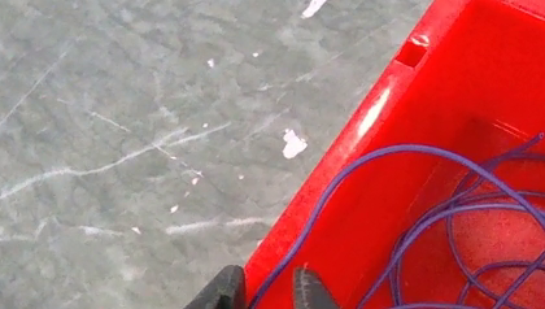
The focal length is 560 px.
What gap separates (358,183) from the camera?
164 millimetres

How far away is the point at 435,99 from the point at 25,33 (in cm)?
24.9

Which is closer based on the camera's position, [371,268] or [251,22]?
[371,268]

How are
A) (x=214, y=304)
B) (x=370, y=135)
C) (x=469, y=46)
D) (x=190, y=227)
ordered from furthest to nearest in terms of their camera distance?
1. (x=190, y=227)
2. (x=469, y=46)
3. (x=370, y=135)
4. (x=214, y=304)

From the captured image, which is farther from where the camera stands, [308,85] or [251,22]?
[251,22]

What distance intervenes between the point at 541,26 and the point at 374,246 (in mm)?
92

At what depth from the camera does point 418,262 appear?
21.5cm

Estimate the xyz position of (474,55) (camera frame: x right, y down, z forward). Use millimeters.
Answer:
(66, -32, 185)

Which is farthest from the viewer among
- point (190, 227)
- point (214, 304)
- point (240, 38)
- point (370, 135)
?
point (240, 38)

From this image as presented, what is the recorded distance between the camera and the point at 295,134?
0.837 feet

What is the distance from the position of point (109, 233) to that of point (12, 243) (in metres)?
0.055

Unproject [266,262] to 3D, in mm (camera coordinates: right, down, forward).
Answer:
(-2, 30, 153)

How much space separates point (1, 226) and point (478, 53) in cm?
23.8

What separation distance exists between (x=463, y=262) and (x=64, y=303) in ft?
0.589

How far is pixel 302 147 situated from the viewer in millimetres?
252

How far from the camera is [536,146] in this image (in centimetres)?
21.2

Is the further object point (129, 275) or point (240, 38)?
point (240, 38)

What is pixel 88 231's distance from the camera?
27.0 centimetres

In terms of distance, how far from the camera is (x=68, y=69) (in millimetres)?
310

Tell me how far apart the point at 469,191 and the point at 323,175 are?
0.279 ft

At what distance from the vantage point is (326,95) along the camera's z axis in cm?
25.7

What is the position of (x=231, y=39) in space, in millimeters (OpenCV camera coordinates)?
(-20, -56, 285)

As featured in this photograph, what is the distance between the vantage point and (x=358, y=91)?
253mm
